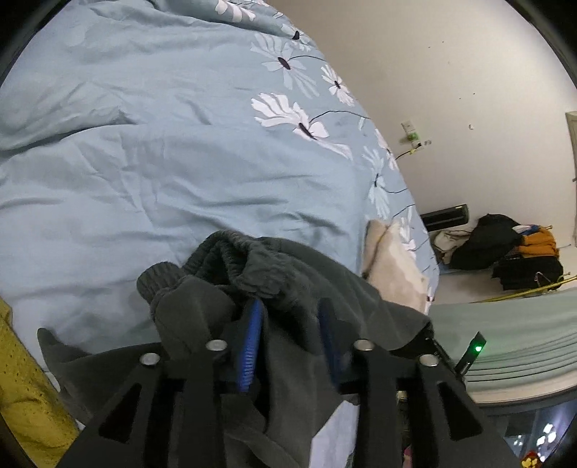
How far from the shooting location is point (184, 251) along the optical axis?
0.215 meters

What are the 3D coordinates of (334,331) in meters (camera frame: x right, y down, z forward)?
(0.020, 0.035, 0.088)

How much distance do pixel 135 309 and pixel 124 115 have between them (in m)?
0.227

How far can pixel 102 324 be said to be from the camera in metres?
0.159

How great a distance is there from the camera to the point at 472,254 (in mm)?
1373

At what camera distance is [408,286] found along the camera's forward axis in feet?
1.762

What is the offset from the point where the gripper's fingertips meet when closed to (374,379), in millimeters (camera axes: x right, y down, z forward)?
(28, 7, -73)

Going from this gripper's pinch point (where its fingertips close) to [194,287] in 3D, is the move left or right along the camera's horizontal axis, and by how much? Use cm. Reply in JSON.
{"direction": "left", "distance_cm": 5.4}

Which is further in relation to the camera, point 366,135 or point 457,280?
point 457,280

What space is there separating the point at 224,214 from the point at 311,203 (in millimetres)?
96

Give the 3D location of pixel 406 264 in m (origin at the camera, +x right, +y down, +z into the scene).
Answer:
(0.336, 0.045, 0.560)

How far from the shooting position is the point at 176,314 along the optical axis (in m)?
0.111

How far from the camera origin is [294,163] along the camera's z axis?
0.791ft

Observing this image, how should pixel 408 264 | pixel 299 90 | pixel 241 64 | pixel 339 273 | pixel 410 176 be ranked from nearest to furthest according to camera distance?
pixel 339 273
pixel 241 64
pixel 299 90
pixel 408 264
pixel 410 176

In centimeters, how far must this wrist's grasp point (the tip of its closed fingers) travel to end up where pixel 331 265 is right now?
9.9

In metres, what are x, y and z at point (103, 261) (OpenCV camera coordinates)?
(-0.188, 0.014, 0.171)

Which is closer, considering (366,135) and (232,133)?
(232,133)

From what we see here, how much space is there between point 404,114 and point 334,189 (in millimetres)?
1615

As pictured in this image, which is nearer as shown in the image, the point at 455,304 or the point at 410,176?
the point at 455,304

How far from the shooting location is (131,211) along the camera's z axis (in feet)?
0.632

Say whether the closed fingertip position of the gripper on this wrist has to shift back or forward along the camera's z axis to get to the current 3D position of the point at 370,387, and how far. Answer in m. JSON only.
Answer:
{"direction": "back", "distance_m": 0.076}

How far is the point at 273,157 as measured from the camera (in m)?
0.234

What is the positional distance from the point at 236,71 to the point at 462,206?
1.779m

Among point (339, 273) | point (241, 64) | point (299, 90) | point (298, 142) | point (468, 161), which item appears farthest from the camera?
point (468, 161)

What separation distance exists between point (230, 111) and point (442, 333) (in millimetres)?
1664

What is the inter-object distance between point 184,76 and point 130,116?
14.6 centimetres

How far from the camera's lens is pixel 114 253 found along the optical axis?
0.587 ft
